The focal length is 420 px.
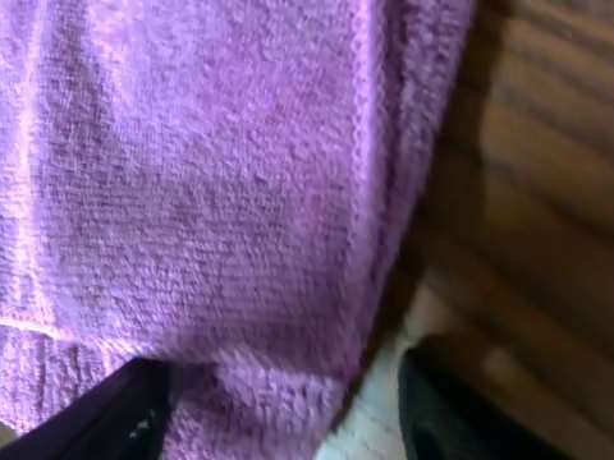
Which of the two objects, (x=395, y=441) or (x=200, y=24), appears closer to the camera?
(x=200, y=24)

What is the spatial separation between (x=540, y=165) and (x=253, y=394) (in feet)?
0.241

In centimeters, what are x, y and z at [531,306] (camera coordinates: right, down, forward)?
(4.6, 1.6, 8.8)

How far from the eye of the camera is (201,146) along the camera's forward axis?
0.084m

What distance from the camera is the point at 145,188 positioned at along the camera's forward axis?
3.40 inches

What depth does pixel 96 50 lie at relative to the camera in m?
0.093

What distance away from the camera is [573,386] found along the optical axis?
0.286ft

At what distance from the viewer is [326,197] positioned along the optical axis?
7.8 centimetres

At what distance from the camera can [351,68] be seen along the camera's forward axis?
0.257ft

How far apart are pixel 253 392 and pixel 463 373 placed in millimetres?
47

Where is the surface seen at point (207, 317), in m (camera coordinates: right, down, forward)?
(-0.020, 0.017, 0.081)

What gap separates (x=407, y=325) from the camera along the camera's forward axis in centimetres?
10.0

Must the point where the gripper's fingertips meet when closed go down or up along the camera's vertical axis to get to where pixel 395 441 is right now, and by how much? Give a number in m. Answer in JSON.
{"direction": "down", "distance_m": 0.019}

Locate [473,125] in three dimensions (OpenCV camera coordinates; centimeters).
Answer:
(3.4, -2.1, 8.7)

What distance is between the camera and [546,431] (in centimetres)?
9.0

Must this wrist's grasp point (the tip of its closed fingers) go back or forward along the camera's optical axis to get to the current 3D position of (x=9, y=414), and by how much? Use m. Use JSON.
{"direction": "forward", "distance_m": 0.021}

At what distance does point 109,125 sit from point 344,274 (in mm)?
62

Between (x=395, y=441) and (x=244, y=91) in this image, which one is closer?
(x=244, y=91)

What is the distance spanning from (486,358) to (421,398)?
0.075ft

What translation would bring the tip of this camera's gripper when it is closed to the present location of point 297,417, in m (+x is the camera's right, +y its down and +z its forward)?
(0.004, 0.004, -0.009)

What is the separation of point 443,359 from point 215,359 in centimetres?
5.2

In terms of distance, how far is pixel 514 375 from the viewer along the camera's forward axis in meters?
0.091

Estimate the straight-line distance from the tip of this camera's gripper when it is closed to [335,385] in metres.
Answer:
0.017

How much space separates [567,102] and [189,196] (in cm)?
7.5
